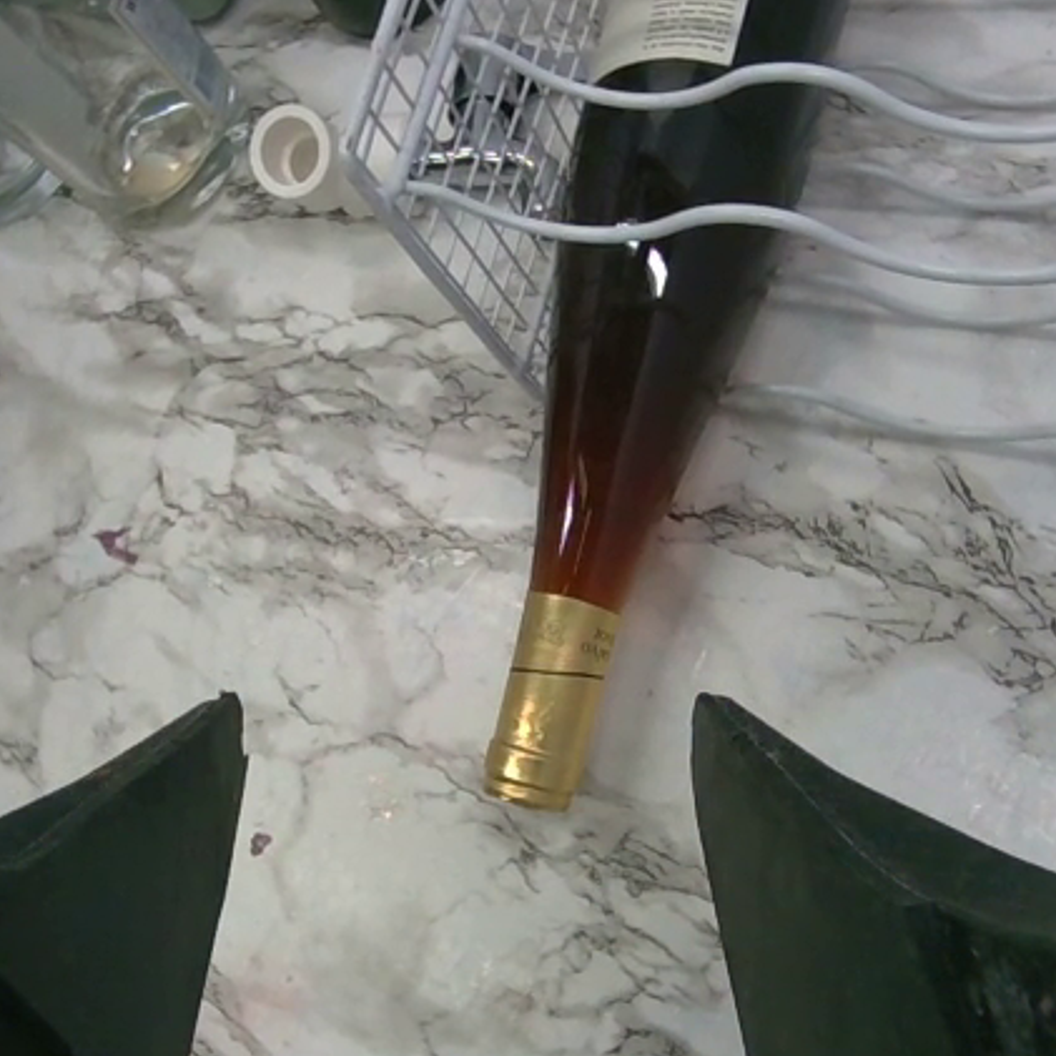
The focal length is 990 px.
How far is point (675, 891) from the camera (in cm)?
31.0
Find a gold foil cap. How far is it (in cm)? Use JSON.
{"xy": [535, 761], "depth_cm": 28.8}
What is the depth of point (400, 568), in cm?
36.9
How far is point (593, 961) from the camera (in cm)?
31.3
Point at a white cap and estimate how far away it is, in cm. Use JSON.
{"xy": [297, 166], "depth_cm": 37.7}
